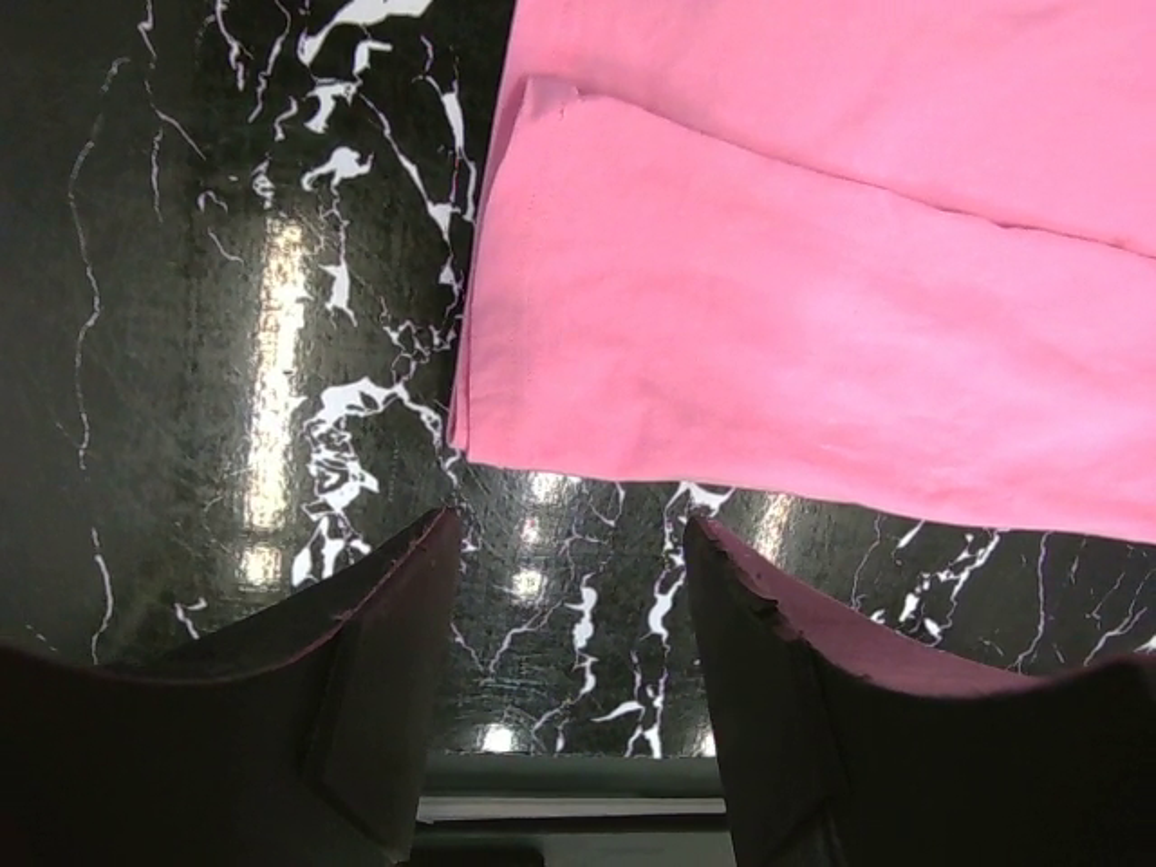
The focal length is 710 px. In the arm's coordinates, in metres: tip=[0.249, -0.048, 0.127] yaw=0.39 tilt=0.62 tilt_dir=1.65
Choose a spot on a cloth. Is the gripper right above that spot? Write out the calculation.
Cloth: at (824, 248)
Where the gripper would land: (511, 415)
Gap right in the image ~ 0.122 m
Gap up in the image ~ 0.057 m
Image right, in the arm's axes = (cos(yaw), sin(yaw)) = (cos(0.39), sin(0.39)) = (0.925, 0.380)
Image up, in the arm's axes = (-sin(yaw), cos(yaw)) = (-0.380, 0.925)
Move = gap right * image right + gap up * image up = 0.122 * (0.925, 0.380) + 0.057 * (-0.380, 0.925) = (0.091, 0.099) m
Goal = tip + move = (0.249, -0.048) + (0.091, 0.099) = (0.340, 0.051) m
Distance to move = sqrt(0.091**2 + 0.099**2) = 0.134 m
Lined up (within 0.02 m)? 0.134 >= 0.02, so no
